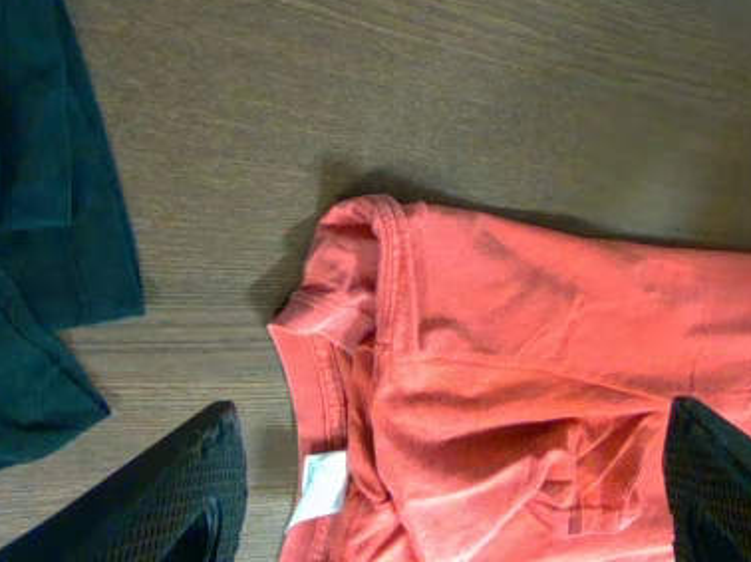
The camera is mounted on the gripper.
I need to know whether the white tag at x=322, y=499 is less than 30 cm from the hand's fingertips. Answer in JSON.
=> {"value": true}
